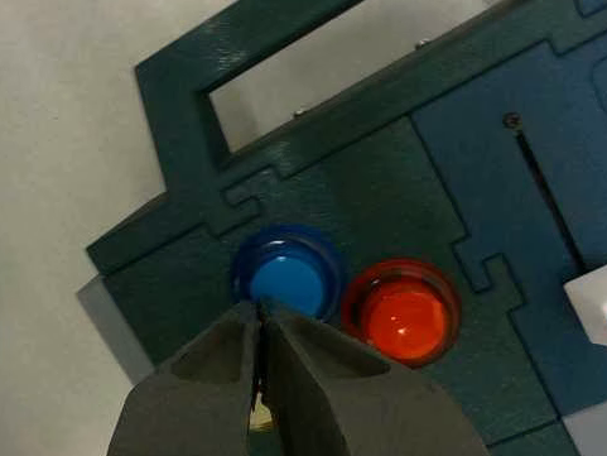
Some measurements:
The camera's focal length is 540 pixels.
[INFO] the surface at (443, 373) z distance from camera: 168 mm
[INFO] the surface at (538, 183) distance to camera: 155 mm
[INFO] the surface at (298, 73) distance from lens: 227 mm
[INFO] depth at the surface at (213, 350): 100 mm
